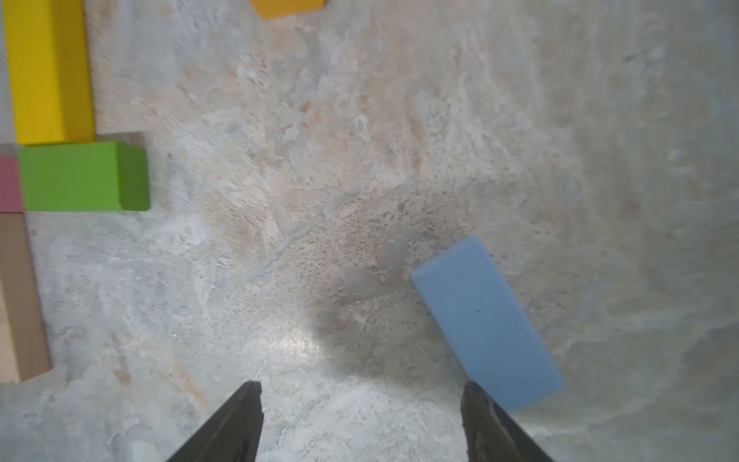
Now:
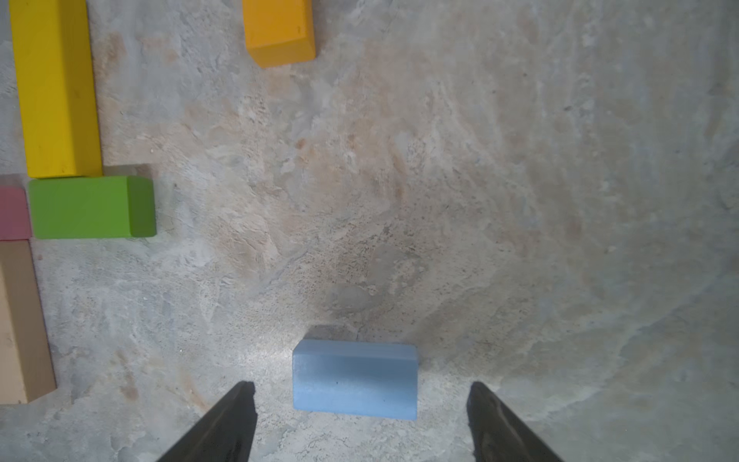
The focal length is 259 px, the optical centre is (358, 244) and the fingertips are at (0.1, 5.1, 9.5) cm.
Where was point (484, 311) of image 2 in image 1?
[514, 303]
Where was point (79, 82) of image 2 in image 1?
[69, 41]
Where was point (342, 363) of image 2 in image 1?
[347, 357]
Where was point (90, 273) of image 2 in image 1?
[83, 249]
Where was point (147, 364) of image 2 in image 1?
[141, 348]
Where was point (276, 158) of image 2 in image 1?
[279, 124]
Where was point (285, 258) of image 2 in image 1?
[286, 236]
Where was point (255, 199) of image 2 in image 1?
[254, 170]
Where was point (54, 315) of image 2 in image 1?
[48, 292]
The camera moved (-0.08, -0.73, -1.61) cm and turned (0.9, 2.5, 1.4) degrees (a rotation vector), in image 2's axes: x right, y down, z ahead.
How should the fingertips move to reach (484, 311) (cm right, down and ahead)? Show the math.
In image 1: (514, 303)
Lens distortion: small
With the camera's turn undone = (514, 303) rotated by (-0.9, -2.5, -1.4) degrees = (501, 302)
Shift in x = 501 − 484 = 17 px
Pixels from centre = 501 − 358 = 143 px
Depth = (focal length × move right − pixels from centre × move ahead) / shift = (259 × (-0.08) − 143 × (-1.61)) / 17 = (-20.72 − (-230.23)) / 17 = 209.51 / 17 = 12.3 cm
Right of the camera ≈ 6.0 cm
Down from the camera ≈ 2.9 cm
Offset = (right, down, depth) − fingertips = (6.0, 2.9, 12.3) − (0.1, 5.1, 9.5) = (5.9, -2.2, 2.8) cm
Would closing now pinch that exact spot? no
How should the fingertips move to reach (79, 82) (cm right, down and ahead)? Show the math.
In image 1: (69, 41)
Lens distortion: small
With the camera's turn undone = (69, 41) rotated by (-0.9, -2.5, -1.4) degrees = (41, 45)
Shift in x = 41 − 79 = -38 px
Pixels from centre = 41 − 358 = -317 px
Depth = (focal length × move right − pixels from centre × move ahead) / shift = (259 × (-0.08) − (-317) × (-1.61)) / (-38) = (-20.72 − 510.37) / (-38) = -531.09 / (-38) = 14.0 cm
Right of the camera ≈ -15.0 cm
Down from the camera ≈ -8.2 cm
Offset = (right, down, depth) − fingertips = (-15.0, -8.2, 14.0) − (0.1, 5.1, 9.5) = (-15.1, -13.3, 4.5) cm
Would closing now pinch that exact spot? no
